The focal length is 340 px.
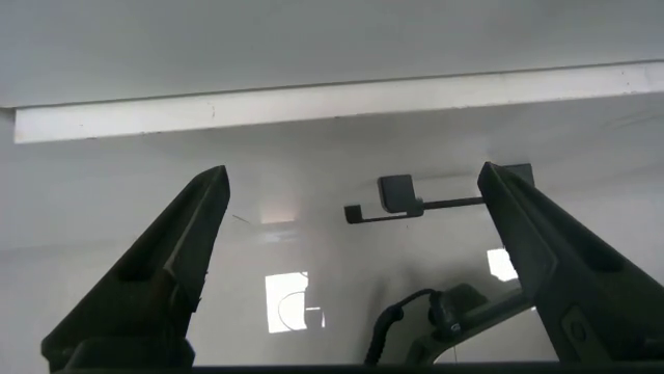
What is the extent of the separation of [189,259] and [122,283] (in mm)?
17

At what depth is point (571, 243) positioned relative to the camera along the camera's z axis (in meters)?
0.084

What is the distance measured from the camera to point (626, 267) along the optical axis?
0.076 meters

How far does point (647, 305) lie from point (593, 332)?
1.1cm

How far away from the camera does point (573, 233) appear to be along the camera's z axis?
0.086 meters

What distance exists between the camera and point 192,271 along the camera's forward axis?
3.62 inches

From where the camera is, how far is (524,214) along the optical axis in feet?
0.318

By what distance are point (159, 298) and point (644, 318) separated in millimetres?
99

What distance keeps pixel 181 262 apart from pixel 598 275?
0.097m

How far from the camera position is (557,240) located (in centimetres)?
8.4

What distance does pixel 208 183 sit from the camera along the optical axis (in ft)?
0.359

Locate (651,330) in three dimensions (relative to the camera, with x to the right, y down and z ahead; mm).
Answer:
(61, 26, 63)

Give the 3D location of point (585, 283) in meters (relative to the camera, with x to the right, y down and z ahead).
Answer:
(0.056, 0.020, 0.073)

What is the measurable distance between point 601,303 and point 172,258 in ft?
0.314

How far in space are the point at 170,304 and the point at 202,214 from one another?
29mm

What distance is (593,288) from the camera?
0.072 metres

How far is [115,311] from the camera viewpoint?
0.069 metres

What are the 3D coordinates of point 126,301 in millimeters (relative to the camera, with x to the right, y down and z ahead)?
(-43, 23, 71)
